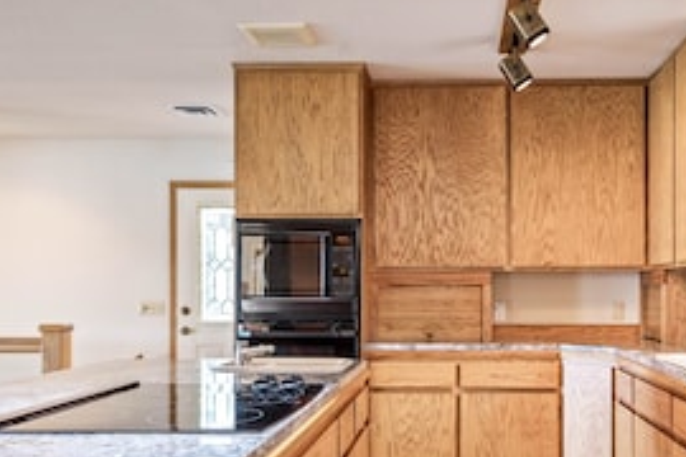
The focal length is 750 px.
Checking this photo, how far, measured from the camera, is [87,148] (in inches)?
240

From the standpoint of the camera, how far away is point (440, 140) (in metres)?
4.03

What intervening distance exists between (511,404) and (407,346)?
60 centimetres

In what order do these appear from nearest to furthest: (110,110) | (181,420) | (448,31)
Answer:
(181,420) → (448,31) → (110,110)

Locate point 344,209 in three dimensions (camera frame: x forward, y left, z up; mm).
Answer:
(3699, -22, 79)

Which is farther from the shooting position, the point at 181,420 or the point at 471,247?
the point at 471,247

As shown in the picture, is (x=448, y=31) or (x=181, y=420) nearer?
(x=181, y=420)

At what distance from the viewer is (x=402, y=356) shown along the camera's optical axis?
373 cm

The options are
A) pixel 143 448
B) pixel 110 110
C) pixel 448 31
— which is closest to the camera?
pixel 143 448

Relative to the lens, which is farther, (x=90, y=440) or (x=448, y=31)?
(x=448, y=31)

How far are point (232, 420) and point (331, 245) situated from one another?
2.31m

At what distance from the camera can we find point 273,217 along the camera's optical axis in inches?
148

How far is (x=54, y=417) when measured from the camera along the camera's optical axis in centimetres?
148

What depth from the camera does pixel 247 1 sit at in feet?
10.00

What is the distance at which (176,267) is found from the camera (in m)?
5.91

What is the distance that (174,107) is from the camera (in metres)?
4.98

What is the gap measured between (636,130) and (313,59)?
1.69 meters

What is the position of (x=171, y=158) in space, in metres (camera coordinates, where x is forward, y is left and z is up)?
(6.00, 1.26, 0.50)

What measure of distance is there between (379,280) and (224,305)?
1963mm

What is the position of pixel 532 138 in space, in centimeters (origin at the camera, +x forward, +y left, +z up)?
(395, -101, 47)

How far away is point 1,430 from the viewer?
4.39ft

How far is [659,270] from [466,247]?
1.02 meters

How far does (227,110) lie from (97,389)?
334 centimetres
